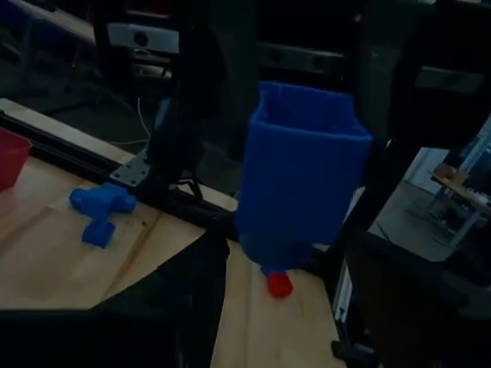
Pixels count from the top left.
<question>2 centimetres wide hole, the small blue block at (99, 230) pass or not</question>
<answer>no</answer>
